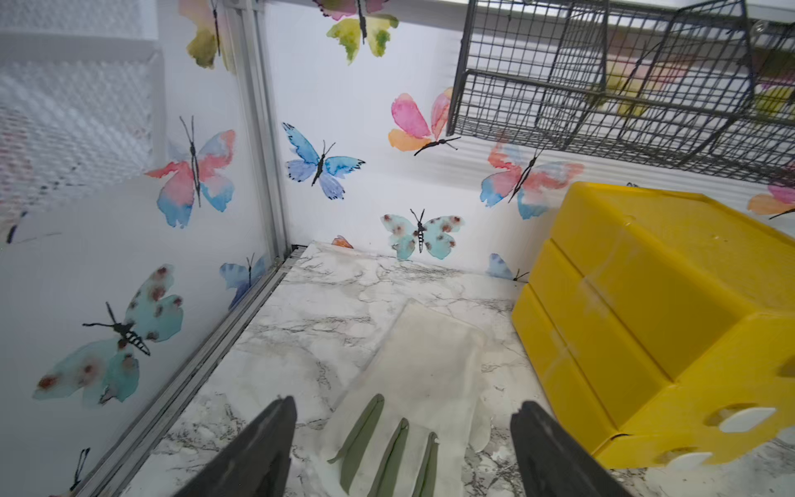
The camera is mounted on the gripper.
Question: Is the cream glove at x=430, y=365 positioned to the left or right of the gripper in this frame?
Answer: From what I can see, right.

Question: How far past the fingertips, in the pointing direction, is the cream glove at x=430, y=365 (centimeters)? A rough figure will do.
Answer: That'd be 20cm.

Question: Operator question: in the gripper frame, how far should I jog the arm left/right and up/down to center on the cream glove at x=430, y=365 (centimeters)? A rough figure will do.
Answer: Move 4cm right and 20cm down.

